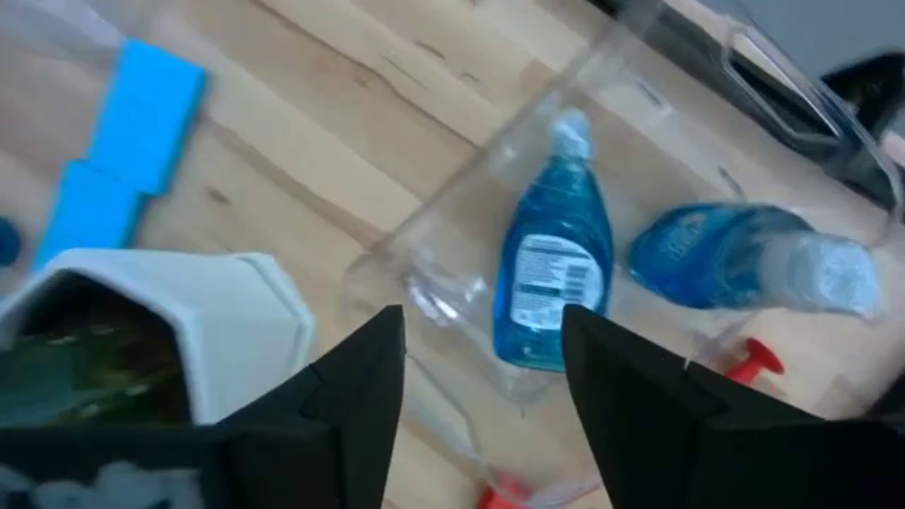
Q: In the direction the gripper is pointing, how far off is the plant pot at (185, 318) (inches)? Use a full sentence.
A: The forward distance from the fingertips along the gripper's axis to the plant pot at (185, 318) is 3.9 in.
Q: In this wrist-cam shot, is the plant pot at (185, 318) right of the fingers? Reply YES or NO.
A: NO.
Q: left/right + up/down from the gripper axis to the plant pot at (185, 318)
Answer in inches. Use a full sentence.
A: It's 5.4 in left and 2.1 in down in the gripper's frame.
